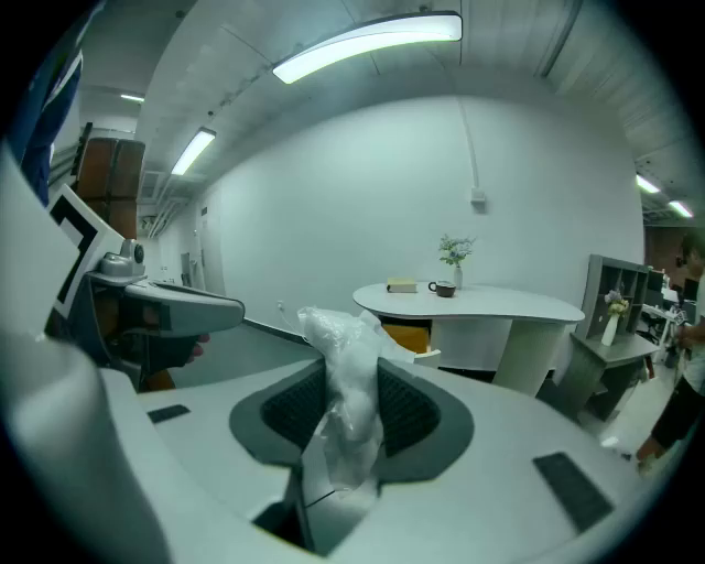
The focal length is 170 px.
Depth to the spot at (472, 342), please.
It's 102.7 cm away.

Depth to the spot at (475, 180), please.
It's 84.7 cm away.

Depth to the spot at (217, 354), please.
It's 136.2 cm away.

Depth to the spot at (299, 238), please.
It's 144.4 cm away.

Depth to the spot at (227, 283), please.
It's 209.1 cm away.

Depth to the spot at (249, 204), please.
It's 165.1 cm away.

